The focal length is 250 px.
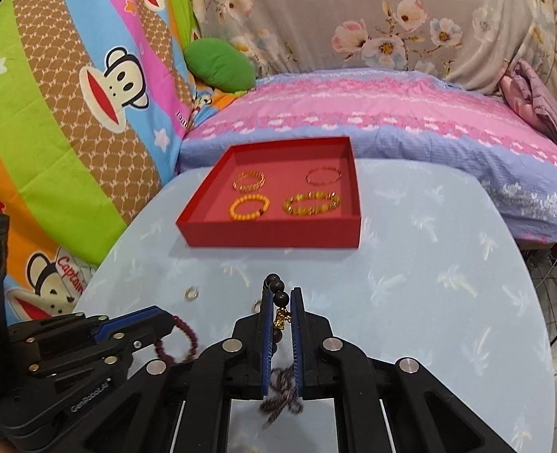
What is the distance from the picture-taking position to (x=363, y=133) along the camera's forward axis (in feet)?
1.534

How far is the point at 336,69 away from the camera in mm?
1018

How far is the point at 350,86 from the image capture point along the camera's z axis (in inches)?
32.30

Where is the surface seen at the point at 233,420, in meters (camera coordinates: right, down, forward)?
(-0.042, 0.172, 0.167)

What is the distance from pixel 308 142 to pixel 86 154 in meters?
0.436

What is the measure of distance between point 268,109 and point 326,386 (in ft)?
2.400

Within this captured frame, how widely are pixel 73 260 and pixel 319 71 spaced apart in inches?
48.37

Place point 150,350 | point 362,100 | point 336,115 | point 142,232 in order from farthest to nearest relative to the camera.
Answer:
1. point 362,100
2. point 336,115
3. point 142,232
4. point 150,350

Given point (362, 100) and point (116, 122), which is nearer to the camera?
point (116, 122)

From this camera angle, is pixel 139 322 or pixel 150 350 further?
pixel 150 350

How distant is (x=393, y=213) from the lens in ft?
1.056

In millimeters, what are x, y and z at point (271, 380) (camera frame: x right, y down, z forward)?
(-7, 139, 193)

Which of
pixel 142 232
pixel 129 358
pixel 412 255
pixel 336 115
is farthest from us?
pixel 336 115

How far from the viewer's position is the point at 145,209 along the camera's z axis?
1.518 ft

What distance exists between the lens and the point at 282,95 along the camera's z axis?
80.6 centimetres

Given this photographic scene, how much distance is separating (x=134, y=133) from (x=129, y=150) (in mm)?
43

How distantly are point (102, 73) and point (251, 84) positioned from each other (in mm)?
711

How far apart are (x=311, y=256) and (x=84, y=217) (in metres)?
0.403

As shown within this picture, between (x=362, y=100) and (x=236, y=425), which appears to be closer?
(x=236, y=425)

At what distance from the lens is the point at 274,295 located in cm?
11.8

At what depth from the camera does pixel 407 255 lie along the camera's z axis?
0.266m

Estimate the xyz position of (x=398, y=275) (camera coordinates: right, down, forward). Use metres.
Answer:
(0.133, 0.054, 0.248)

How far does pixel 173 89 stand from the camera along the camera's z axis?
0.587 meters
